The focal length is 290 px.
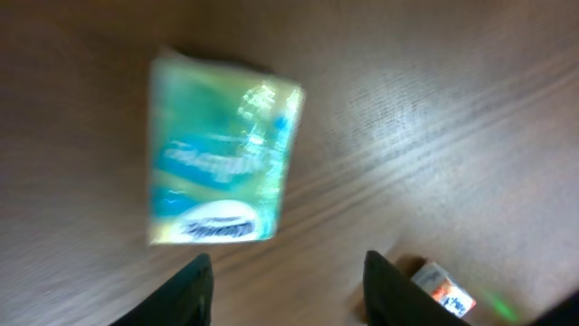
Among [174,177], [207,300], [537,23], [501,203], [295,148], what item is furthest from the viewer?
[501,203]

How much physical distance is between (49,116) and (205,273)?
0.087 metres

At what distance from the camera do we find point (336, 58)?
139 millimetres

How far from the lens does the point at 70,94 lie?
0.361 ft

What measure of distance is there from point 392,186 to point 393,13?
9.8 cm

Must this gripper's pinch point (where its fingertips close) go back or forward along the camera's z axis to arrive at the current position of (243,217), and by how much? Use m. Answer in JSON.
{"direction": "forward", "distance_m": 0.029}

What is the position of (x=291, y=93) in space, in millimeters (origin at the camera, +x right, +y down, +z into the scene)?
(0, -26, 111)

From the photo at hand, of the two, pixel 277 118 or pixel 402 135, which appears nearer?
pixel 277 118

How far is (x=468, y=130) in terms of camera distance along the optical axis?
0.188 m

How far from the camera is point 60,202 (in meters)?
0.123

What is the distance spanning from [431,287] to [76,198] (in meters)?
0.225

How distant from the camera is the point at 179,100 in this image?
3.89 inches

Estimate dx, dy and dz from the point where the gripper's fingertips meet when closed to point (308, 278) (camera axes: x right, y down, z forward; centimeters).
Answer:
(1.2, 4.1, 9.5)

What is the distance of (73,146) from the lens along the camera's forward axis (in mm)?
117

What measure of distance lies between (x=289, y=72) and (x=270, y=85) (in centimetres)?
3.2

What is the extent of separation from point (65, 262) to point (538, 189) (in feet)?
1.085

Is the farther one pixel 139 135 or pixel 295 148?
pixel 295 148

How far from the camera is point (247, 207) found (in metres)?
0.123

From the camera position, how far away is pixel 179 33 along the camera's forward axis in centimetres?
11.4

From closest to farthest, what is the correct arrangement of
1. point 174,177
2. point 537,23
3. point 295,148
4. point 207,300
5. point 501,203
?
1. point 207,300
2. point 174,177
3. point 295,148
4. point 537,23
5. point 501,203

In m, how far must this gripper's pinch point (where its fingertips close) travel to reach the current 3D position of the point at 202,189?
0.044

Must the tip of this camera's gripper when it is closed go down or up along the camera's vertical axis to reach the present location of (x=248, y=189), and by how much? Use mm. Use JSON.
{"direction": "up", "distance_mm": 23}

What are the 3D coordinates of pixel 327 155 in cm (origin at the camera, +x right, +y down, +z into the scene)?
(2.0, -0.4, 15.9)

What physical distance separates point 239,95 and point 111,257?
0.342ft

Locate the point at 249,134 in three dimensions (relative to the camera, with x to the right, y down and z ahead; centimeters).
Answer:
(-1.5, -1.1, 11.0)

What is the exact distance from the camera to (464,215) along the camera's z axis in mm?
222
